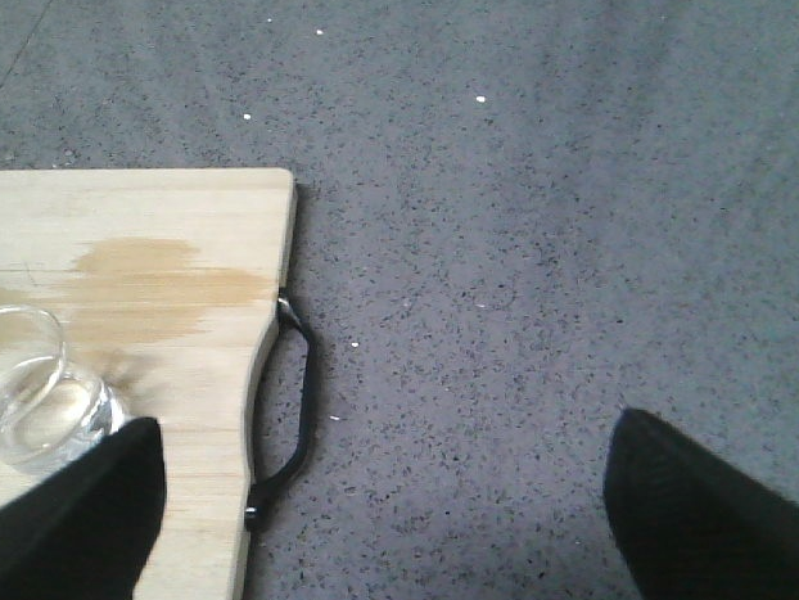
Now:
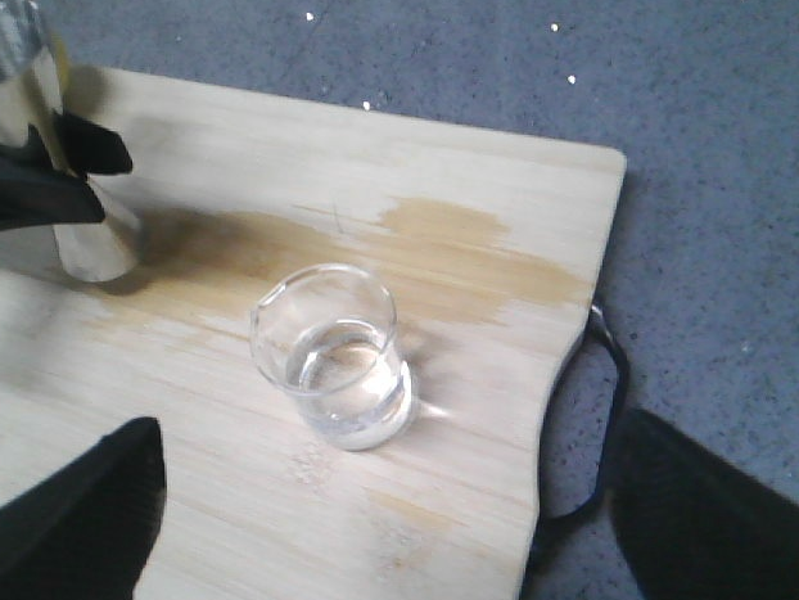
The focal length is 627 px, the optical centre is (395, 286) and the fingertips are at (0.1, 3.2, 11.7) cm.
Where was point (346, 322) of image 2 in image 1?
[31, 362]
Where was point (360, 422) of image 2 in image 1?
[69, 446]
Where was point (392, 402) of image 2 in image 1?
[99, 423]
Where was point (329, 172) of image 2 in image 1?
[16, 233]
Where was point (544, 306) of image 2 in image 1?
[237, 307]
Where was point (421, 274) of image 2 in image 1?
[122, 305]
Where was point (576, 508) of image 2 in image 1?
[284, 465]
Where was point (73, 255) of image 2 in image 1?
out of view
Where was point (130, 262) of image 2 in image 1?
out of view
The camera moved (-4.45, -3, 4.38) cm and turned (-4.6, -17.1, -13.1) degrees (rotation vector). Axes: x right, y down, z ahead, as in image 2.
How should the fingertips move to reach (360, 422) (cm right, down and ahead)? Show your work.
Match in image 1: (69, 446)
Lens distortion: small
Without the rotation = (69, 446) rotated by (4.6, 17.1, 13.1) degrees = (263, 331)
Disparity in x = 263 − 360 = -97 px
Pixels from centre = 263 − 395 = -132 px
Depth = (focal length × move right − pixels from centre × move ahead) / disparity = (627 × (-4.45) − (-132) × 4.38) / (-97) = (-2790.15 − (-578.16)) / (-97) = -2211.99 / (-97) = 22.8 cm
Right of the camera = (x − centre x) × depth / focal length = (360 − 395) × 22.8 / 627 = -1.3 cm
Down from the camera = (y − centre y) × depth / focal length = (422 − 286) × 22.8 / 627 = 4.9 cm
From the fingertips = (right, down, depth) − fingertips = (-1.3, 4.9, 22.8) − (0.1, 3.2, 11.7) = (-1.4, 1.7, 11.1) cm
Would closing now pinch that exact spot? no
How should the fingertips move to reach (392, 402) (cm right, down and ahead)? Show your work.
Match in image 1: (99, 423)
Lens distortion: small
Without the rotation = (99, 423) rotated by (4.6, 17.1, 13.1) degrees = (291, 318)
Disparity in x = 291 − 392 = -101 px
Pixels from centre = 291 − 395 = -104 px
Depth = (focal length × move right − pixels from centre × move ahead) / disparity = (627 × (-4.45) − (-104) × 4.38) / (-101) = (-2790.15 − (-455.52)) / (-101) = -2334.63 / (-101) = 23.1 cm
Right of the camera = (x − centre x) × depth / focal length = (392 − 395) × 23.1 / 627 = -0.1 cm
Down from the camera = (y − centre y) × depth / focal length = (402 − 286) × 23.1 / 627 = 4.3 cm
From the fingertips = (right, down, depth) − fingertips = (-0.1, 4.3, 23.1) − (0.1, 3.2, 11.7) = (-0.2, 1.1, 11.4) cm
Would closing now pinch that exact spot? no
